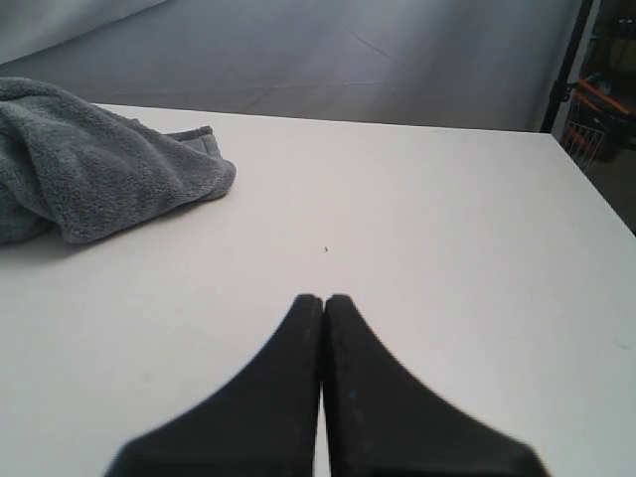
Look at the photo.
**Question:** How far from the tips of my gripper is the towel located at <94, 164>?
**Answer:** I estimate 340 millimetres.

